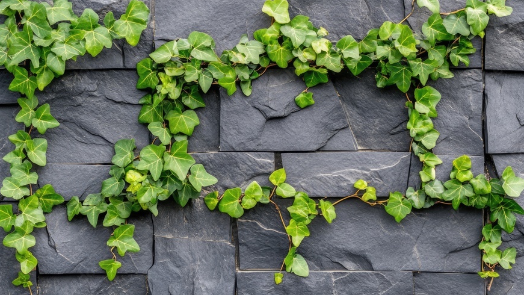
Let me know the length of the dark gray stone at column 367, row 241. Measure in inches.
approximately 14.2 in

